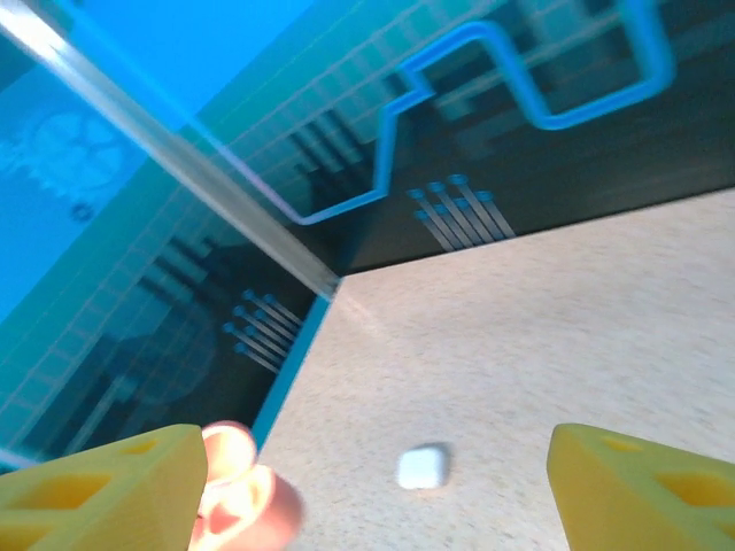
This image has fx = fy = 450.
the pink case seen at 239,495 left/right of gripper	left
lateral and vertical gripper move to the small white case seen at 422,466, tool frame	right 5.6 centimetres, down 33.1 centimetres
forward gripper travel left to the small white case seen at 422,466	28.5 centimetres
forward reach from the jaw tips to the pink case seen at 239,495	4.3 centimetres
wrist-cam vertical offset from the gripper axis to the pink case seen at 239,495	down 7.0 centimetres
